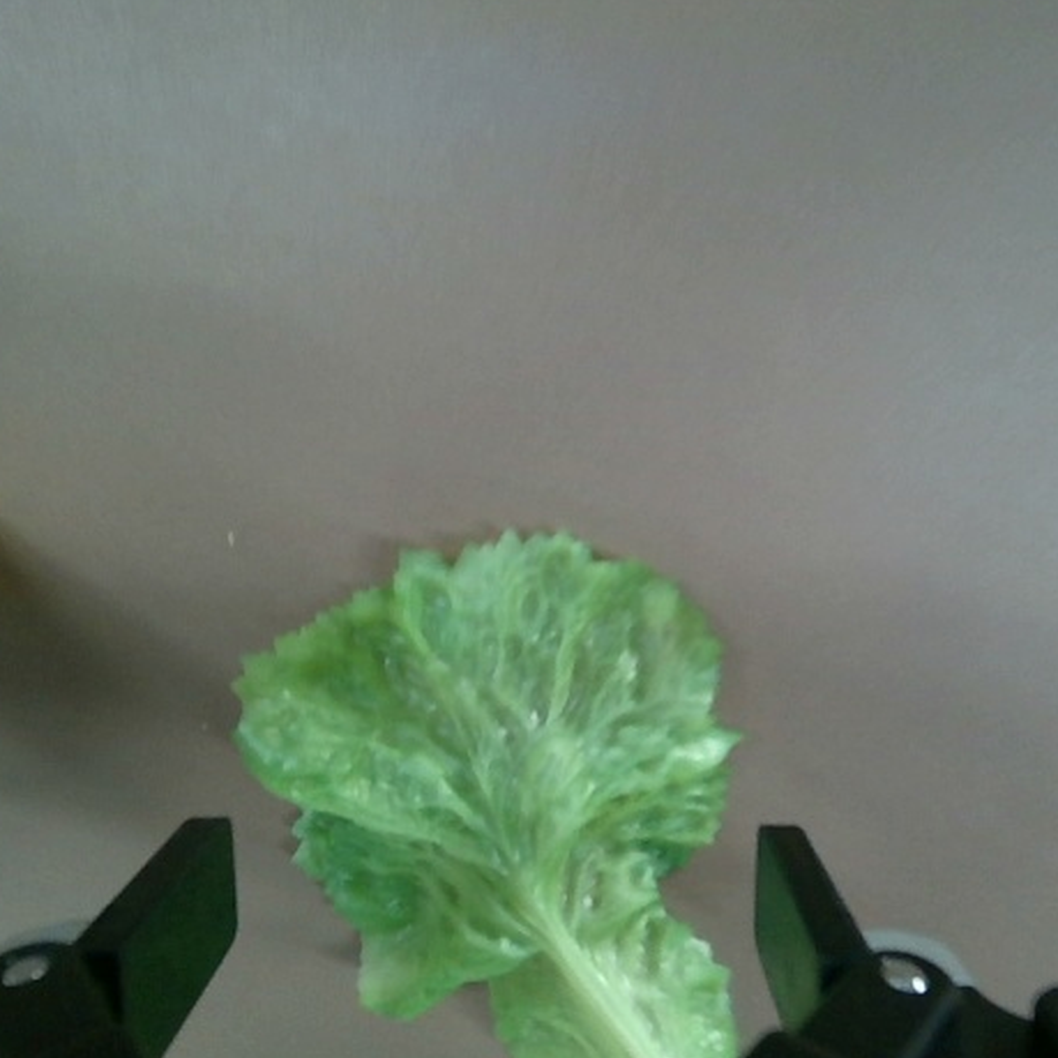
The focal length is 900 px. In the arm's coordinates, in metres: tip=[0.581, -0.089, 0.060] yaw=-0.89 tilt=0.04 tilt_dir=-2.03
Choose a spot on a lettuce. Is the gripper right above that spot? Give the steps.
Lettuce: pixel (496, 745)
Where the gripper would land: (509, 750)
Offset right in the picture ≈ -0.003 m
Offset up in the picture ≈ 0.001 m
Picture right, in the arm's axes = (cos(yaw), sin(yaw)) = (cos(-0.89), sin(-0.89)) = (0.629, -0.777)
Picture up, in the arm's axes = (-sin(yaw), cos(yaw)) = (0.777, 0.629)
Move = offset right * picture right + offset up * picture up = -0.003 * (0.629, -0.777) + 0.001 * (0.777, 0.629) = (-0.001, 0.003) m
New position = tip + move = (0.581, -0.089) + (-0.001, 0.003) = (0.580, -0.086) m
Length of the move = sqrt((-0.001)^2 + 0.003^2) = 0.003 m
Lined up (within 0.02 m)? 0.003 < 0.02, so yes
